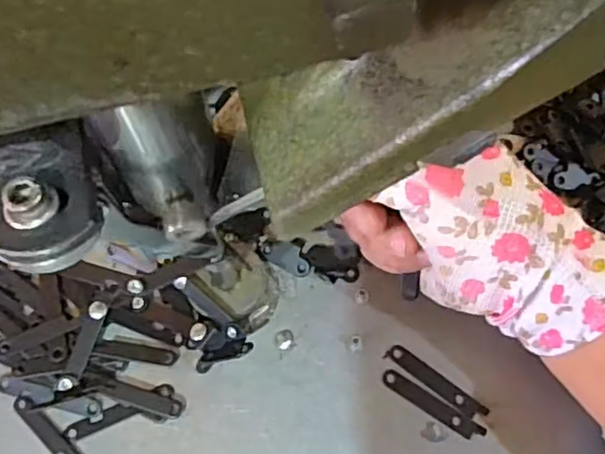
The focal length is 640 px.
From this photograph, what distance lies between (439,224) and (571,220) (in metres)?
0.06

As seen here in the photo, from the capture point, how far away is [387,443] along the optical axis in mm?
309

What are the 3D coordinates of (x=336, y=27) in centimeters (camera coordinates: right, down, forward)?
(0.6, -3.2, 9.9)

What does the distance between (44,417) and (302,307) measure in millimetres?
131

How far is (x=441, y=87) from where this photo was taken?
0.13 metres

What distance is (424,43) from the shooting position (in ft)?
0.43

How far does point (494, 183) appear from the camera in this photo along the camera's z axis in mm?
243

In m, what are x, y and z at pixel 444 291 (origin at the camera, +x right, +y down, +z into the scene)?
(0.062, 0.027, 0.273)

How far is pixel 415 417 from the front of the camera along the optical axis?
312 millimetres

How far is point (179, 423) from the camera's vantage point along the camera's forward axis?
12.36 inches

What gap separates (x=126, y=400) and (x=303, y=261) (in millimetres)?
109

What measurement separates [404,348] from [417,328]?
0.041ft

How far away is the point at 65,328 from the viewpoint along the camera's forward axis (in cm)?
32.5

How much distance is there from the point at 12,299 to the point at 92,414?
0.238 feet

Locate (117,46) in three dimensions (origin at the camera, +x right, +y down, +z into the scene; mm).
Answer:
(-26, -26, 91)

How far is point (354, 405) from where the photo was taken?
12.39 inches

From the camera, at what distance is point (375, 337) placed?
1.069ft
